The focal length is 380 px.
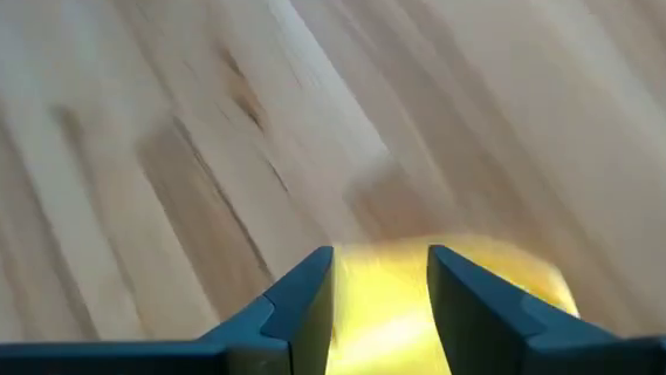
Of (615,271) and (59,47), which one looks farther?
(59,47)

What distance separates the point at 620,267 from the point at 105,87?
30.1 cm

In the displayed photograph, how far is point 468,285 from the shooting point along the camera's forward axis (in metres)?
0.076

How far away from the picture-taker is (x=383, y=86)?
18.5 centimetres

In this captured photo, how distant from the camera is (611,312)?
0.146 m

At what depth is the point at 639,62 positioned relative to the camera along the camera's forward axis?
148 millimetres

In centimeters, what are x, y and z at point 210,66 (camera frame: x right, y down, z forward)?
(-7.1, -7.0, 22.3)

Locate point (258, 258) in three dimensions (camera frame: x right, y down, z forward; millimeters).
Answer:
(-40, 38, 205)

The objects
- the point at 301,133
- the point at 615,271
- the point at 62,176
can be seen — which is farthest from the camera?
the point at 62,176

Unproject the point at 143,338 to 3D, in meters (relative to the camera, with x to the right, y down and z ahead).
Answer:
(-0.116, 0.092, 0.231)

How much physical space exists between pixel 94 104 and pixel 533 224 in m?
0.272

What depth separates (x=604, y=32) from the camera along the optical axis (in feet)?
0.501

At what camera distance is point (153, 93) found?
0.780 ft

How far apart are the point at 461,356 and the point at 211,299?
0.554 ft

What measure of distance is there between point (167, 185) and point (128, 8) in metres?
0.119

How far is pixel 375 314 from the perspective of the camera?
0.593 feet

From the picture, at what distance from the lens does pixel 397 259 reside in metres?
0.179

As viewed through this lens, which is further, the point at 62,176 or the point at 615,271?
the point at 62,176

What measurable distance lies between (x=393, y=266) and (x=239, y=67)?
138 mm

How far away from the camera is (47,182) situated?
26.8 centimetres

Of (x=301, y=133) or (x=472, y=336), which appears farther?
(x=301, y=133)

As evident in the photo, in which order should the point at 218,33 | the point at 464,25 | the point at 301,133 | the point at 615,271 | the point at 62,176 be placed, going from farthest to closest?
the point at 62,176 → the point at 218,33 → the point at 301,133 → the point at 464,25 → the point at 615,271

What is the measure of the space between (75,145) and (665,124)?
326 millimetres
